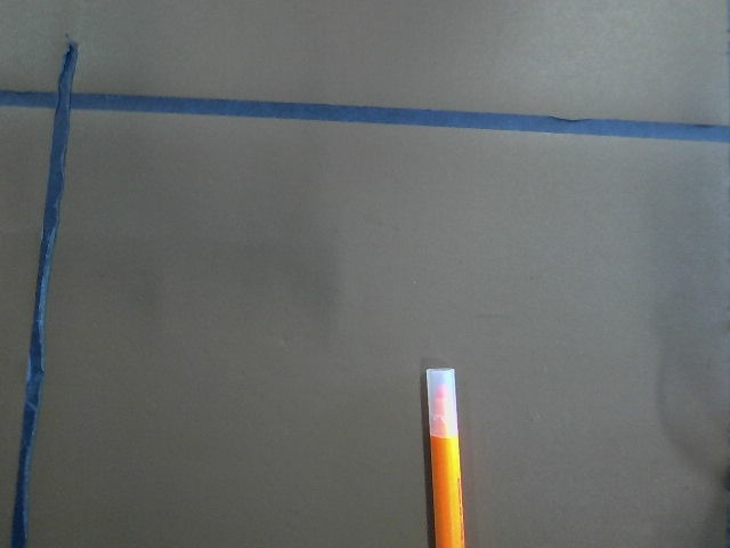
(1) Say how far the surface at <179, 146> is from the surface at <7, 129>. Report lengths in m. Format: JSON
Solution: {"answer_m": 0.105}
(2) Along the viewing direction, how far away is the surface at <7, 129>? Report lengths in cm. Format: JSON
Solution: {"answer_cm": 31.5}
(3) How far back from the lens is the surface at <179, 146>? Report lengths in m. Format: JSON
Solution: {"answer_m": 0.313}
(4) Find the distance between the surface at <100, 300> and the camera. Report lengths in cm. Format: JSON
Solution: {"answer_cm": 30.6}
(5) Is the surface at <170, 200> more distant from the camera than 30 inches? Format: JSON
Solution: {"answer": false}
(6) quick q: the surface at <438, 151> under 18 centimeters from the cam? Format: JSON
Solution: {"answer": false}
